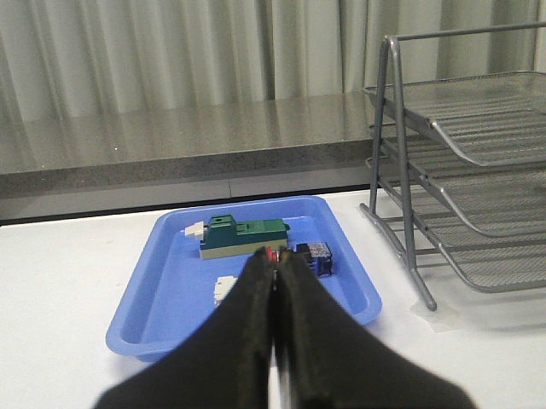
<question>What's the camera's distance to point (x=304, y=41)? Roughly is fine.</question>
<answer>~4 ft</answer>
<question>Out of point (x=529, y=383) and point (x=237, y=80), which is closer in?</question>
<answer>point (x=529, y=383)</answer>
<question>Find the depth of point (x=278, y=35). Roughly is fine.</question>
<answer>~4 ft</answer>
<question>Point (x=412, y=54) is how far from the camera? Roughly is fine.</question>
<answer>~4 ft</answer>
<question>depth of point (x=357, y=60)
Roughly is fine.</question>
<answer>~4 ft</answer>
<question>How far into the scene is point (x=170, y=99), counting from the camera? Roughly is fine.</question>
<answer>~4 ft</answer>
